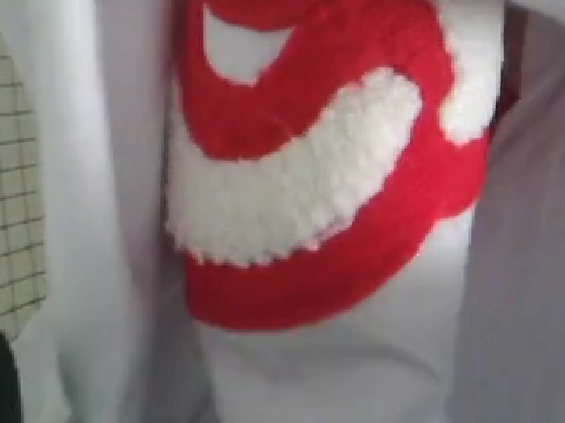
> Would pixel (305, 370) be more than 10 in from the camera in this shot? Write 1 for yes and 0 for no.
0
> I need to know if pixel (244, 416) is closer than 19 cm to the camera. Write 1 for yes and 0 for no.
1
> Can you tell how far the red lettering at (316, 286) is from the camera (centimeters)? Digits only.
11.1
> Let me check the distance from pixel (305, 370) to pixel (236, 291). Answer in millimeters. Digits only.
16
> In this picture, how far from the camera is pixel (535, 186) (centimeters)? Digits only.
15.0
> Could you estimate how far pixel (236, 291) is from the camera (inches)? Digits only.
4.6
